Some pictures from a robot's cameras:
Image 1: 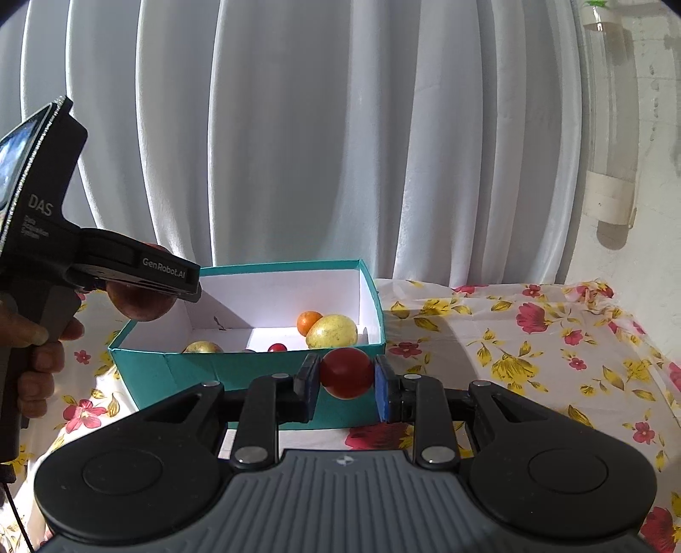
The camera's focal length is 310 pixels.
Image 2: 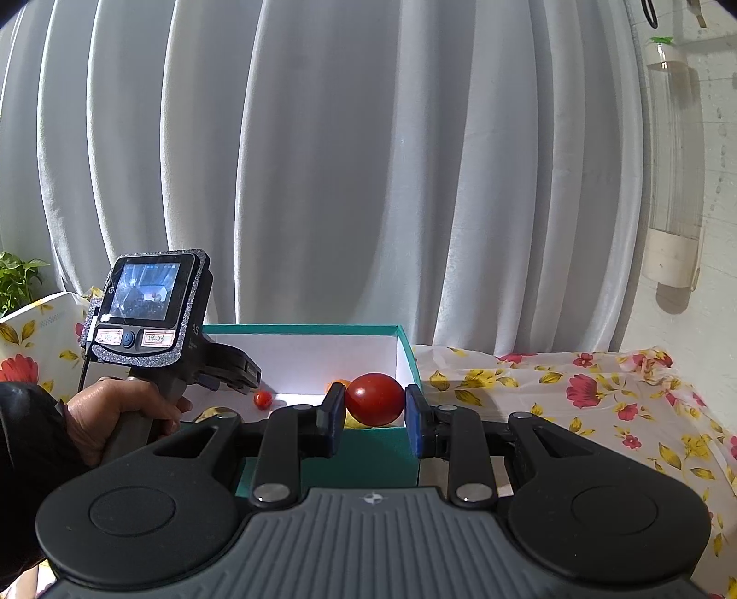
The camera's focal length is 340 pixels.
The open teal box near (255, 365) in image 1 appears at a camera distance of 26.7 cm.
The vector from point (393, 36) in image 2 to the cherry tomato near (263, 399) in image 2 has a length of 56.9 cm.
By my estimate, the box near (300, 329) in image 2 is 44.1 cm from the camera.
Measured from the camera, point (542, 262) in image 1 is 60.3 cm away.
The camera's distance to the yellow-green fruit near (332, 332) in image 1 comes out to 39.5 cm.
